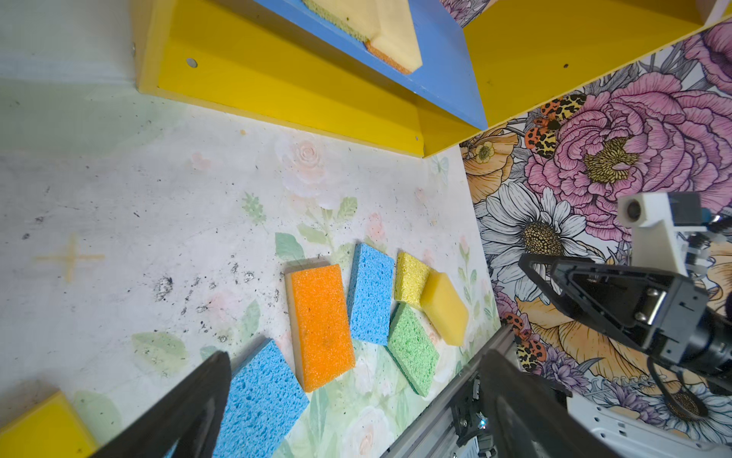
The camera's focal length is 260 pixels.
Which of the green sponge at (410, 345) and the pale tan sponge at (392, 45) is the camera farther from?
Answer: green sponge
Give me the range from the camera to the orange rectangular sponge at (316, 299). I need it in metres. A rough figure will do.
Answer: 0.29
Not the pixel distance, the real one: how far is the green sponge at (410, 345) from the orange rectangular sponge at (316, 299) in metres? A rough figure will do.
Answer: 0.19
